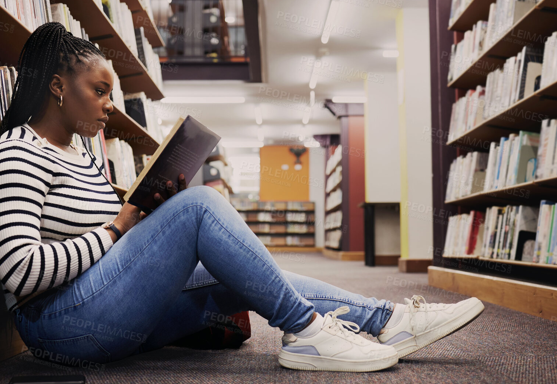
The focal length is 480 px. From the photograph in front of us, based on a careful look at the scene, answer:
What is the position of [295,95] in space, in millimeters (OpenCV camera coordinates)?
(254, -1448, 7205)

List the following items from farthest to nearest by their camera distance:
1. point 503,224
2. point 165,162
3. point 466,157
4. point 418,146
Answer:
1. point 418,146
2. point 466,157
3. point 503,224
4. point 165,162

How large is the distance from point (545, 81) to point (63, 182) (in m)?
1.81

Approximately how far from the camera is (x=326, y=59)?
585 cm

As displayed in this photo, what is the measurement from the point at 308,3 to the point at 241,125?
185 inches

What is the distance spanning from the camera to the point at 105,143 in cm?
200

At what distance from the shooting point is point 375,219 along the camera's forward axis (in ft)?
19.1

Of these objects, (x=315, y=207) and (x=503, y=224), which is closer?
(x=503, y=224)

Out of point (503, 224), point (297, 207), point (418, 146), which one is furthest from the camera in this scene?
point (297, 207)

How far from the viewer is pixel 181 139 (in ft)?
3.35

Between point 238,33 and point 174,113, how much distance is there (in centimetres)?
178

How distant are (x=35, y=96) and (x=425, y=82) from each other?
157 inches

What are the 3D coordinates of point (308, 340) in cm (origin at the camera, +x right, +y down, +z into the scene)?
(6, 32, 104)

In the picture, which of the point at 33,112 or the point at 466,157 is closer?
the point at 33,112

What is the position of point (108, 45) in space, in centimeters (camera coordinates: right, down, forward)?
(-75, -65, 213)

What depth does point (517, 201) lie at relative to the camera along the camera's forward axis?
249cm

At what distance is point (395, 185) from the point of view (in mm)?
6104

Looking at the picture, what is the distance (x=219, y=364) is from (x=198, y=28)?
606cm

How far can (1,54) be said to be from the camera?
137 centimetres

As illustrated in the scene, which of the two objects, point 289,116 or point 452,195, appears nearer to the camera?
point 452,195

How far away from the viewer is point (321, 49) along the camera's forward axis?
5475 millimetres

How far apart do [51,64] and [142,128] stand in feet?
3.88

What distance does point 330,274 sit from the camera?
4.17m
